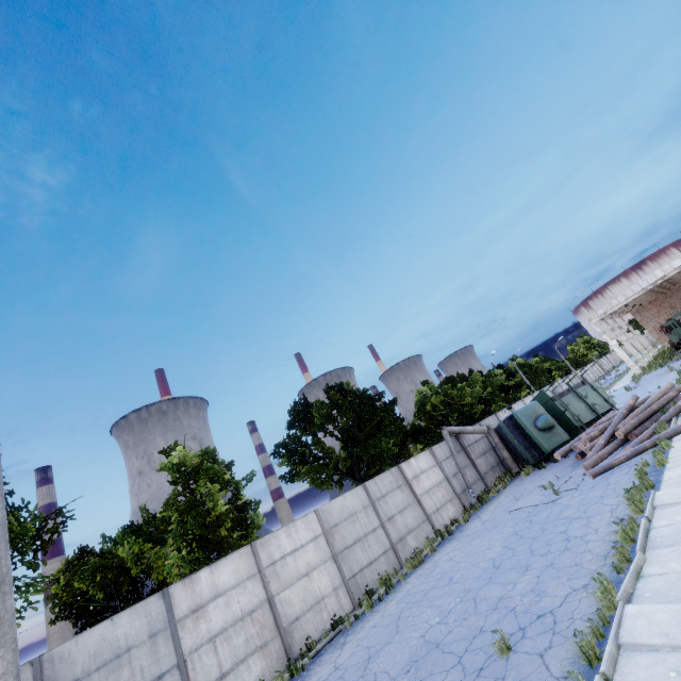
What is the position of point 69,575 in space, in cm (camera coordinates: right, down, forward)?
(-1046, 907, 1316)

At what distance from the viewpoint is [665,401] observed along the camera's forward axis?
16828 millimetres

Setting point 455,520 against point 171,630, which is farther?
point 455,520

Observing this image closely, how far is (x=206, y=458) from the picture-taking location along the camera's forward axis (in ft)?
49.5

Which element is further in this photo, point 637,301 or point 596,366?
point 596,366

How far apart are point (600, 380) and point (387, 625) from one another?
7873 cm

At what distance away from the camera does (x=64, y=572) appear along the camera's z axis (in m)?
13.3

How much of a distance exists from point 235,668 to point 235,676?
16 centimetres

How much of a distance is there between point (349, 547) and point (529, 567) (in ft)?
23.9

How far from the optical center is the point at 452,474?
19.8 m

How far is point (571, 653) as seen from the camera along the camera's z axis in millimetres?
5473

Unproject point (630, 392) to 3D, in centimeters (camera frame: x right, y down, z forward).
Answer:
(2624, 467, 3081)

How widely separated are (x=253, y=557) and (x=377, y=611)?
15.0 ft

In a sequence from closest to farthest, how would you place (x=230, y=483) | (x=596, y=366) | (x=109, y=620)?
(x=109, y=620)
(x=230, y=483)
(x=596, y=366)

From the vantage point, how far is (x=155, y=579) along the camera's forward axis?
1334 cm

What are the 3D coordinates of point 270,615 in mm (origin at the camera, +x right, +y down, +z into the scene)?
(-2304, 9094, 11258)

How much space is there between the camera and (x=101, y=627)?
29.9ft

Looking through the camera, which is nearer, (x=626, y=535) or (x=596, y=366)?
(x=626, y=535)

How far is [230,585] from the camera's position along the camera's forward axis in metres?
11.1

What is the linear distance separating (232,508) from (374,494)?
688cm

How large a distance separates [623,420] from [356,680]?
15919mm

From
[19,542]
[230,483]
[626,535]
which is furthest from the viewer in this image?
[230,483]

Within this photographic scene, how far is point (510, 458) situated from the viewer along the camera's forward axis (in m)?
21.1
